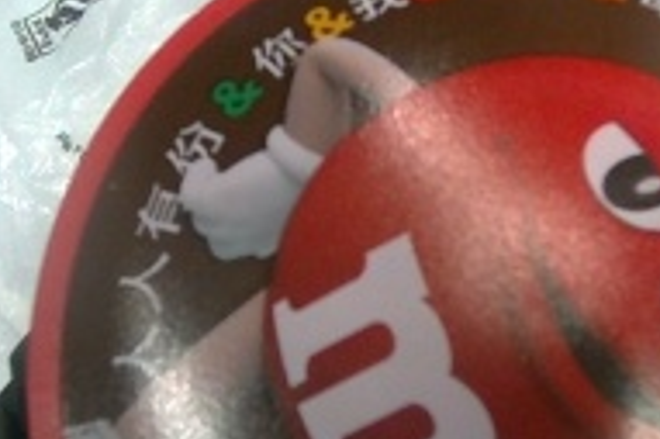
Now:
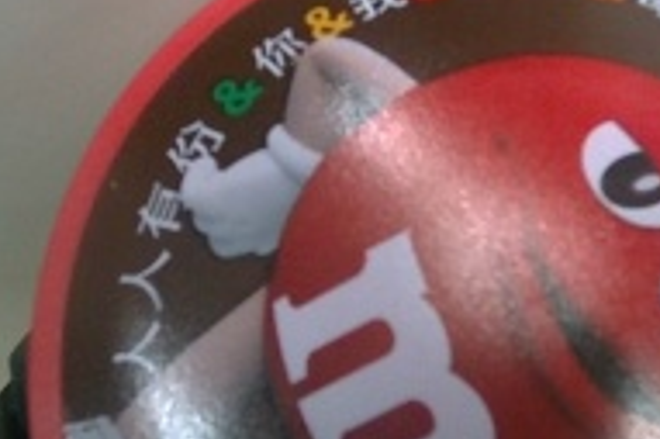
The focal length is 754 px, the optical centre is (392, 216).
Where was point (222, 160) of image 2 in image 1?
moved
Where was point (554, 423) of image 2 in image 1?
moved
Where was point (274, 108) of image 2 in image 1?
moved
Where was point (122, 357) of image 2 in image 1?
moved
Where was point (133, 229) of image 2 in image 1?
moved
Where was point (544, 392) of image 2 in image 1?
moved
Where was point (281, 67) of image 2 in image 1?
moved
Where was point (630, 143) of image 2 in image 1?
moved
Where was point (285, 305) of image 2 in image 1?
moved
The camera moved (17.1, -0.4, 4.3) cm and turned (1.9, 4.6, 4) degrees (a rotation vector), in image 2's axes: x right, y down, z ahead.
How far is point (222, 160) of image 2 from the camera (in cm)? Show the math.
In image 1: it moved, so can't triangulate
Depth ≈ 6.2 cm
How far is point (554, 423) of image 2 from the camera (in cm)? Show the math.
In image 1: it moved, so can't triangulate
Depth ≈ 5.7 cm
